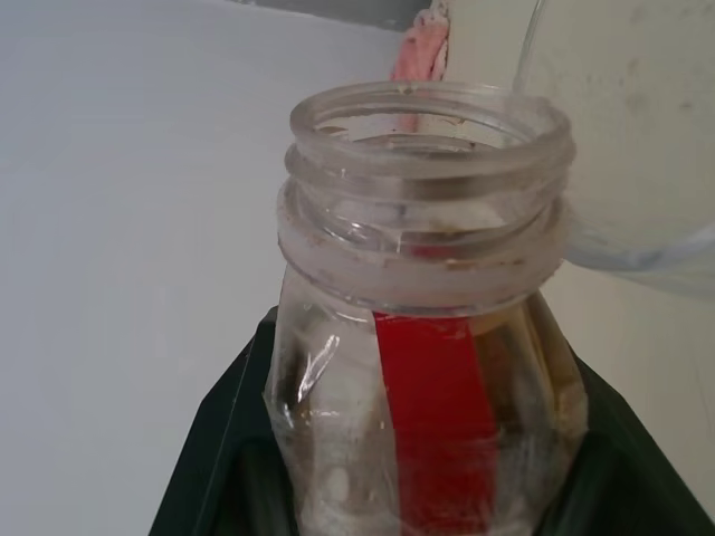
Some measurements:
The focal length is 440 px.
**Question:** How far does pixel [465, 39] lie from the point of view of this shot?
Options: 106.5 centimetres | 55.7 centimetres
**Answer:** 55.7 centimetres

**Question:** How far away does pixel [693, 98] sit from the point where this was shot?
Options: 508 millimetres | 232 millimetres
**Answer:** 232 millimetres

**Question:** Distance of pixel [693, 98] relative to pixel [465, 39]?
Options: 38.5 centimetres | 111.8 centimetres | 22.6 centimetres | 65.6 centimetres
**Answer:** 38.5 centimetres

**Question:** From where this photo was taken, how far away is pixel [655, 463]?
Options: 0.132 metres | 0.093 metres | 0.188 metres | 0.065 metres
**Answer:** 0.065 metres

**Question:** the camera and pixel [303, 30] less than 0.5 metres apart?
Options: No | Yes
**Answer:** No

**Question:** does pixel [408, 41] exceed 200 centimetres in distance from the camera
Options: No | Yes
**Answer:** No

